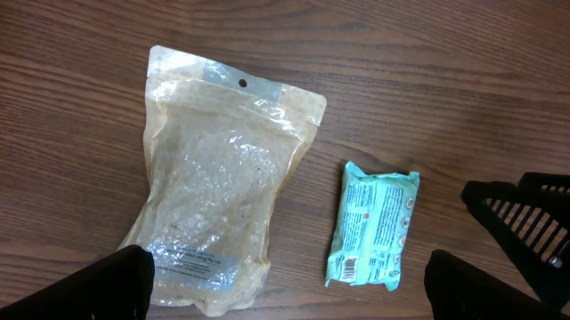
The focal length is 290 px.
Query: Trimming the image from the bottom edge upward, which of the tan pouch or the teal packet seen at (378, 195) stays visible longer?
Result: The tan pouch.
Query: If you removed whichever of the tan pouch or the teal packet seen at (378, 195) is further right in the image, which would remain?
Result: The tan pouch.
Query: A hand reaching in from which edge of the photo is less likely to knock the teal packet seen at (378, 195), right or left?
Result: Left.
Query: Viewed upside down, would the teal packet seen at (378, 195) look higher in the photo than the tan pouch?
Result: Yes.
